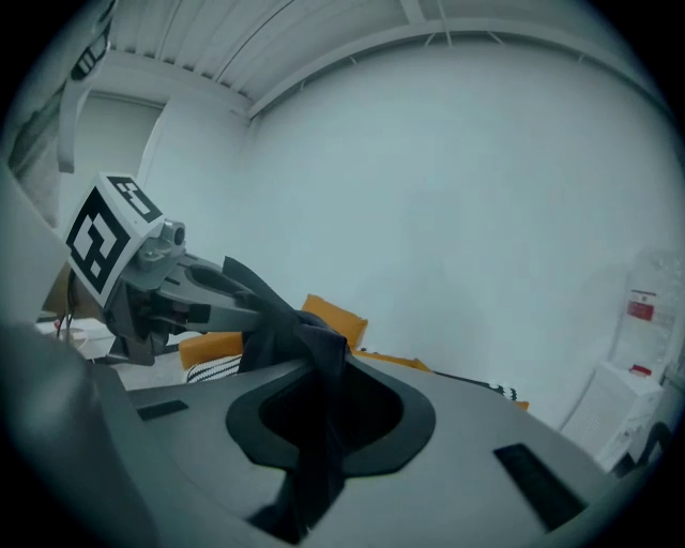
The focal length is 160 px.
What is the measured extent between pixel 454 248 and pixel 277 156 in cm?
146.0

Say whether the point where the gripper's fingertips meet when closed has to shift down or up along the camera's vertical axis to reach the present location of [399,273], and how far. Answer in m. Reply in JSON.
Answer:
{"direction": "up", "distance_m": 0.059}

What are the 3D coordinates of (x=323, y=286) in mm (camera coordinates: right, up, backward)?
(-99, -65, -914)

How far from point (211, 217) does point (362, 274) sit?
1.646m

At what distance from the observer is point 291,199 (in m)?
1.051

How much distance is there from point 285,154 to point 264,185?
0.313 metres

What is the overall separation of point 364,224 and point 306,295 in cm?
54.4

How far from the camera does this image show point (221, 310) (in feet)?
0.348

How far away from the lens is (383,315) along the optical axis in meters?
0.735

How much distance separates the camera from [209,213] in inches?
52.11

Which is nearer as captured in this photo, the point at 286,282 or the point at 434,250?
the point at 434,250

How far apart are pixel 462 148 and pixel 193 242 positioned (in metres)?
2.133

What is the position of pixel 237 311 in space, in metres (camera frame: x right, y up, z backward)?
(-0.084, -0.030, -0.116)

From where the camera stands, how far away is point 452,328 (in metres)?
0.577

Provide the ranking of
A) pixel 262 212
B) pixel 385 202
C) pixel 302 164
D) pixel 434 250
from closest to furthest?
pixel 434 250, pixel 385 202, pixel 302 164, pixel 262 212

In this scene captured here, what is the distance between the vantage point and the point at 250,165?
4.484 ft

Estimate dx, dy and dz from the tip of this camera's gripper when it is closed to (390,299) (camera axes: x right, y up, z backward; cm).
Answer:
(23.1, -5.8, -61.5)

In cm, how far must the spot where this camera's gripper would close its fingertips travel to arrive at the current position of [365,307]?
69.8

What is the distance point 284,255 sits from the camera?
1.086 m

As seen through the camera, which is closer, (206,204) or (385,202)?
(385,202)

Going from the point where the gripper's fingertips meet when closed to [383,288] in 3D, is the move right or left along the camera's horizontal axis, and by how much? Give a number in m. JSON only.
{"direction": "right", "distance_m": 0.204}

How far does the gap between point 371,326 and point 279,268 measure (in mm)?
746

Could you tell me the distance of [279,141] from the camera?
3.761 ft

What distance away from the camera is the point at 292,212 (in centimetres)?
104.4

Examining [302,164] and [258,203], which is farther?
[258,203]

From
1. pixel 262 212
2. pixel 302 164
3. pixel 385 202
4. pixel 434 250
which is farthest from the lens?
pixel 262 212

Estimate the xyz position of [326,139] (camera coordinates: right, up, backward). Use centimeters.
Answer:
(-9.5, 90.1, -89.4)
